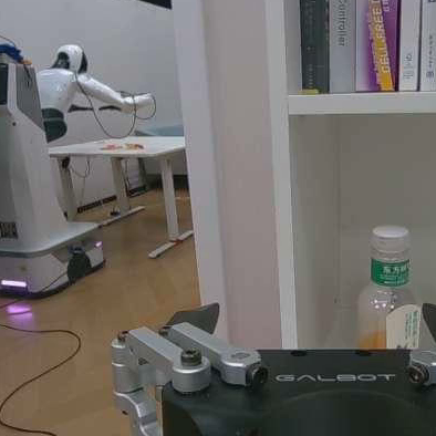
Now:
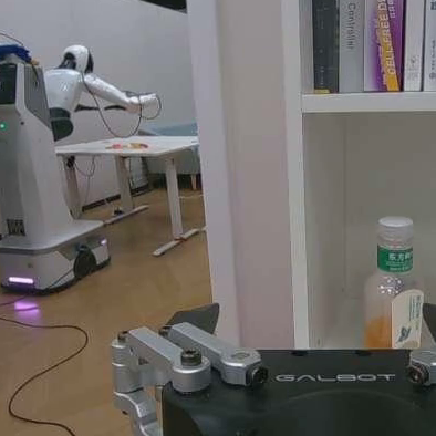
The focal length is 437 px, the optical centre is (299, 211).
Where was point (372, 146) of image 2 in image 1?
[366, 149]
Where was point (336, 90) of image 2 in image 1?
[327, 90]
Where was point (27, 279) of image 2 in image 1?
[20, 282]
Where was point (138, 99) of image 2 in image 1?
[133, 99]
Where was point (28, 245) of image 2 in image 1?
[20, 247]
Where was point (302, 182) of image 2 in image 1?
[289, 189]
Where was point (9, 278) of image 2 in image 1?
[1, 281]
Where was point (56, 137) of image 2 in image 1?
[50, 138]
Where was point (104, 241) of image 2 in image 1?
[99, 243]
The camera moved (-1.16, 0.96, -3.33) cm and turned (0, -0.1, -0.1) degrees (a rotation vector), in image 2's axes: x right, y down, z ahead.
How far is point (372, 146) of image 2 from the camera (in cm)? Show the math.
Same point in image 1: (366, 149)
Lens distortion: small
Corrected for the turn = (366, 149) rotated by (0, 0.1, 0.1) degrees = (367, 149)
Shift in x = 367 - 372 = -5 px, too small to triangulate
Estimated depth: about 63.7 cm
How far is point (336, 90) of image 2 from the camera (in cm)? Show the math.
Same point in image 1: (327, 90)
Lens distortion: small
Corrected for the turn = (327, 90) rotated by (0, 0.1, 0.1) degrees = (328, 90)
Shift in x = 328 - 336 = -8 px, too small to triangulate
Estimated depth: about 48.0 cm
